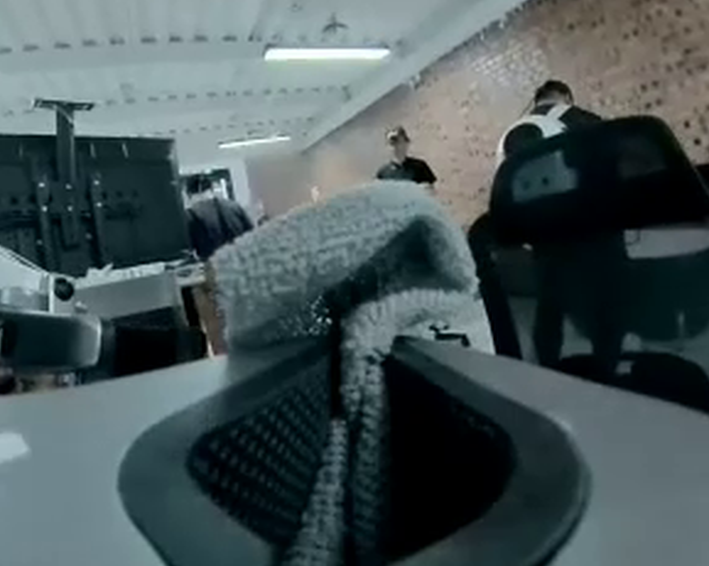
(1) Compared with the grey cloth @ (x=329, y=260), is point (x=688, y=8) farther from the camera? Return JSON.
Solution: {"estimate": true}
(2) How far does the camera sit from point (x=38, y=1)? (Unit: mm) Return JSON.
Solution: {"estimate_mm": 1498}
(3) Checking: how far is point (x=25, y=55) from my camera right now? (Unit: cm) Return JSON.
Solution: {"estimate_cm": 199.3}
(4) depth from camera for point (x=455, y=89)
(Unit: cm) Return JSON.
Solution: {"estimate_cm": 293.7}
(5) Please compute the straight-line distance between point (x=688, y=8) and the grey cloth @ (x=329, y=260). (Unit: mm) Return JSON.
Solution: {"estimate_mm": 2616}
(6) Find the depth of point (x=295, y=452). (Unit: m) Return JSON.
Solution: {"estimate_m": 0.100}
